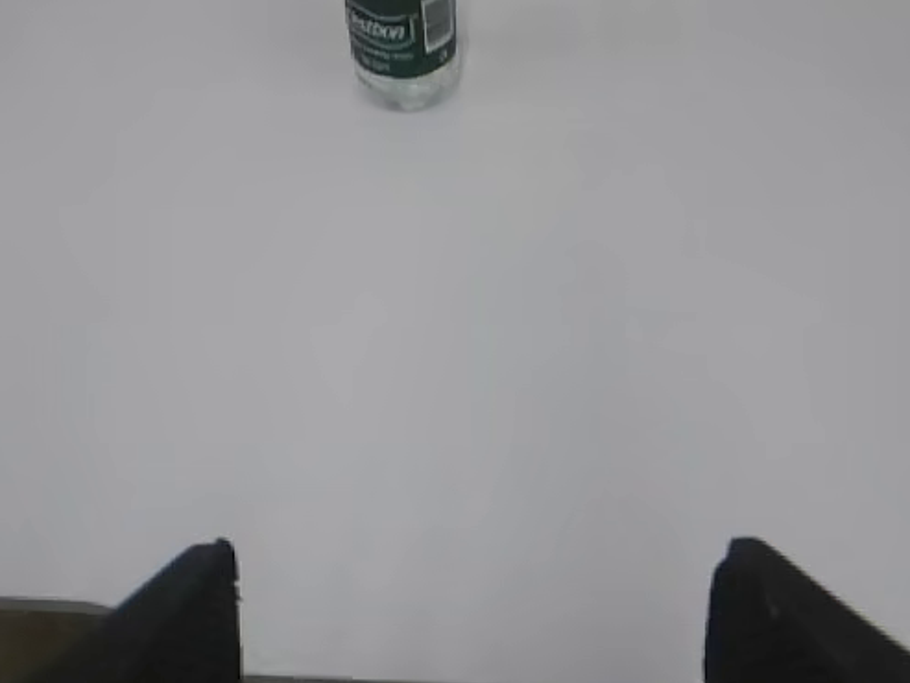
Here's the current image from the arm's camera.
Should the end effector go left or right so it's aligned with the bottle at [403, 17]?
left

How deep is the bottle at [403, 17] relative to the fingertips, in the gripper's pointing direction?
37.5cm

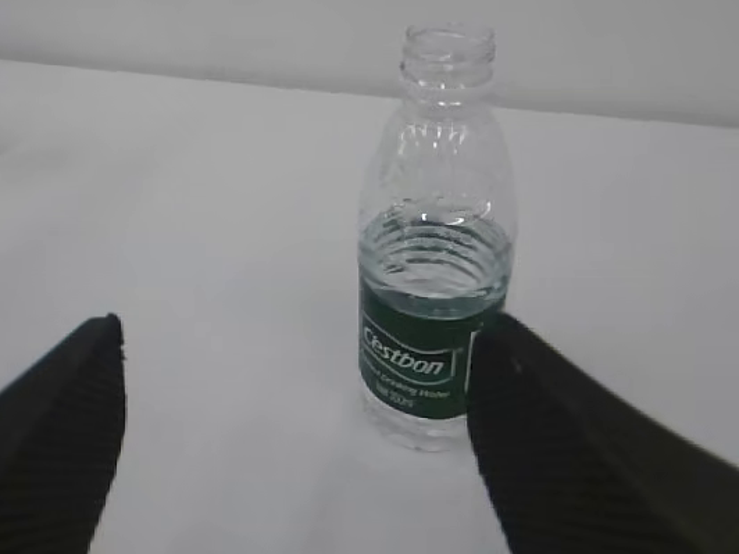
Should the end effector go left or right so it's aligned with the bottle at [438, 206]?
right

How deep is the bottle at [438, 206] relative to the fingertips, in the gripper's pointing direction?
11.3cm

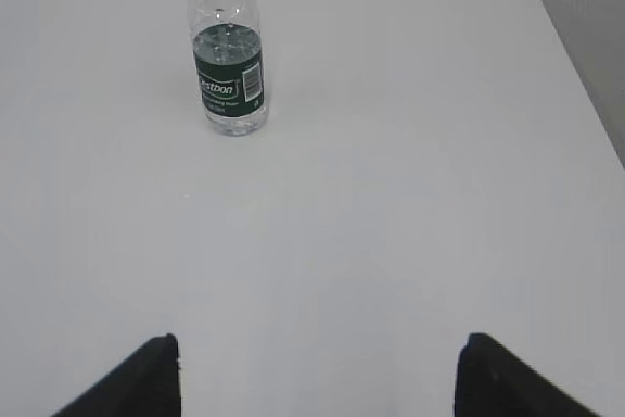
Should the end effector go left or right so it's aligned with the bottle at [226, 40]?
left

How deep is the bottle at [226, 40] relative to the fingertips, in the gripper's pointing direction?
35.0cm

